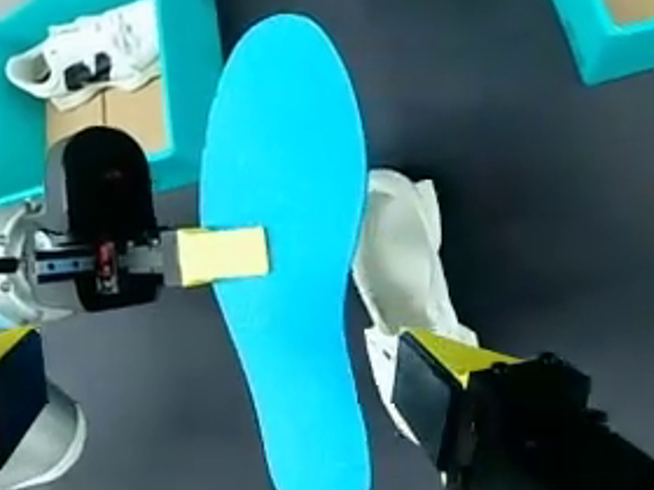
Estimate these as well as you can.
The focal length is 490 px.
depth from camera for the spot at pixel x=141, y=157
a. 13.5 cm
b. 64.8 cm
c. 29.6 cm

c.

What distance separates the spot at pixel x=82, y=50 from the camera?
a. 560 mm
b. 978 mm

a.

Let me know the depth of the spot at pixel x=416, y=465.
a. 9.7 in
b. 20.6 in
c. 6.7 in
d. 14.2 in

b.

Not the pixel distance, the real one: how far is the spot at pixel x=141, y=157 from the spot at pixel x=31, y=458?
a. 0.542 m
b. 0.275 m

b.

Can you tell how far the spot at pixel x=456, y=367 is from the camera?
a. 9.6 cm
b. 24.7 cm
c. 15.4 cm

a.

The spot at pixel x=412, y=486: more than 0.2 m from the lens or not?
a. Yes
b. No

a.

